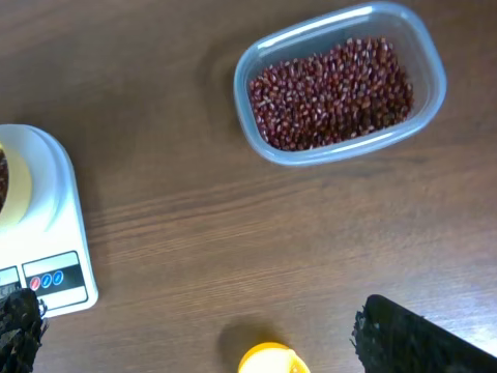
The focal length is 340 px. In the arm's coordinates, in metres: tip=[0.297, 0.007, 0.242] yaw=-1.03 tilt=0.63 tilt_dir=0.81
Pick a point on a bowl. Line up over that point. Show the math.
Bowl: at (375, 20)
Where the gripper would land: (251, 263)
Offset right in the picture ≈ 0.113 m
Offset up in the picture ≈ 0.207 m
Picture right, in the arm's axes = (cos(yaw), sin(yaw)) = (cos(-1.03), sin(-1.03)) = (0.515, -0.857)
Picture up, in the arm's axes = (-sin(yaw), cos(yaw)) = (0.857, 0.515)
Move = offset right × picture right + offset up × picture up = 0.113 × (0.515, -0.857) + 0.207 × (0.857, 0.515) = (0.236, 0.010) m
Target = tip + move = (0.297, 0.007) + (0.236, 0.010) = (0.533, 0.017) m
Length of the move = √(0.236² + 0.010²) = 0.236 m
Lined up before moving (within 0.02 m)? 0.236 ≥ 0.02, so no
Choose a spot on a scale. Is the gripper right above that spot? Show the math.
Scale: at (32, 255)
Where the gripper would land: (251, 263)
Offset right in the picture ≈ -0.232 m
Offset up in the picture ≈ 0.004 m
Picture right, in the arm's axes = (cos(yaw), sin(yaw)) = (cos(-1.03), sin(-1.03)) = (0.515, -0.857)
Picture up, in the arm's axes = (-sin(yaw), cos(yaw)) = (0.857, 0.515)
Move = offset right × picture right + offset up × picture up = -0.232 × (0.515, -0.857) + 0.004 × (0.857, 0.515) = (-0.116, 0.201) m
Target = tip + move = (0.297, 0.007) + (-0.116, 0.201) = (0.181, 0.208) m
Length of the move = √((-0.116)² + 0.201²) = 0.232 m
Lined up (within 0.02 m)? 0.232 ≥ 0.02, so no
